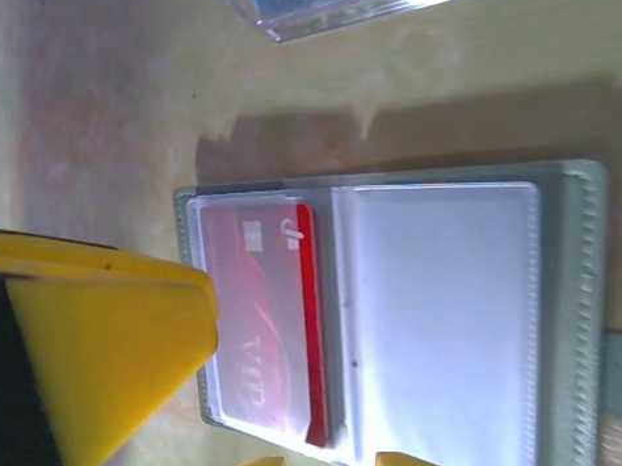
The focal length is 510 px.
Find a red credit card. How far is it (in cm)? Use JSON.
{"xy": [260, 261], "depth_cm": 18.2}
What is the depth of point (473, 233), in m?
0.131
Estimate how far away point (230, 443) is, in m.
0.233
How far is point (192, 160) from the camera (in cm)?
21.1
